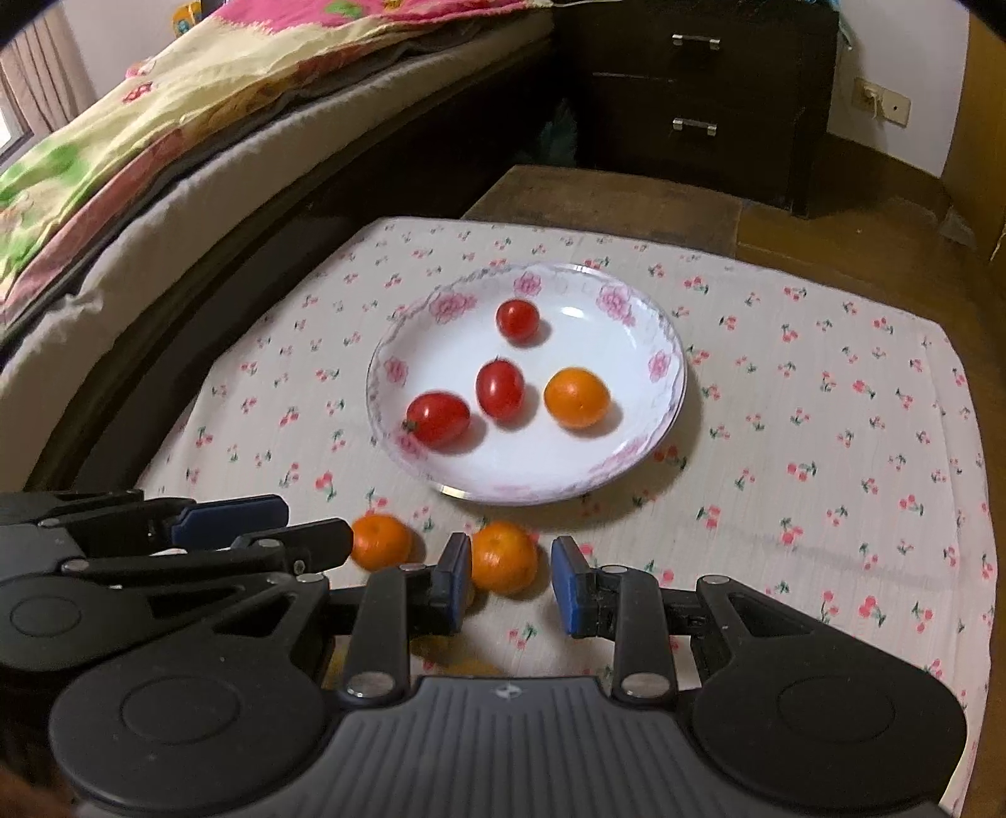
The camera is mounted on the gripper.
**Toward which side of the frame must the dark drawer chest be moved to get to the tomato at 438,418? Say left or right.**
Left.

**Is the 0.02 m finger gap too small to fit the orange fruit at 578,399? Reply YES or NO.**
YES.

**Does the tomato at 438,418 come in narrower than 0.02 m? Reply YES or NO.**
NO.

**Against the white floral plate at 598,324 as a reference, what is the depth of the dark drawer chest relative to the camera? Answer farther or closer.**
Farther.

**To get to the tomato at 438,418, which way along the depth axis does the dark drawer chest move, closer to the camera or farther from it?**
Closer.

